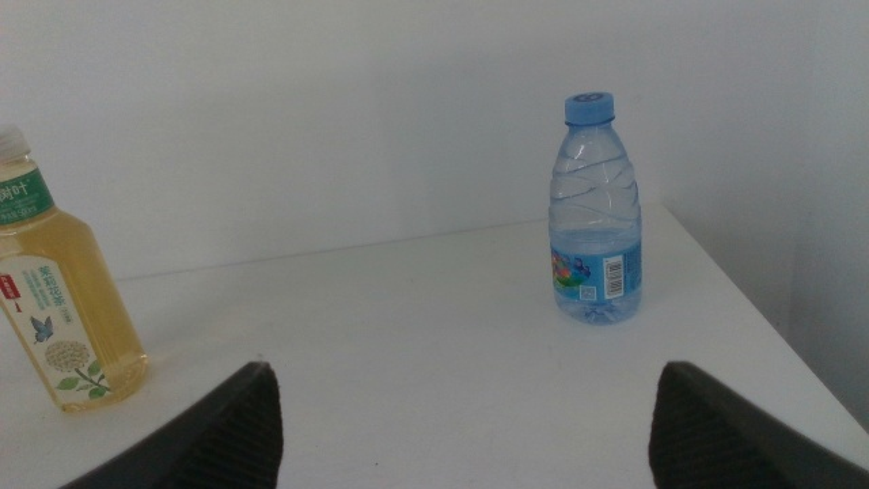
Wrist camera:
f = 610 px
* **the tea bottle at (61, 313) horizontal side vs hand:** left
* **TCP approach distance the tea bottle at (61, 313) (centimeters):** 28.3
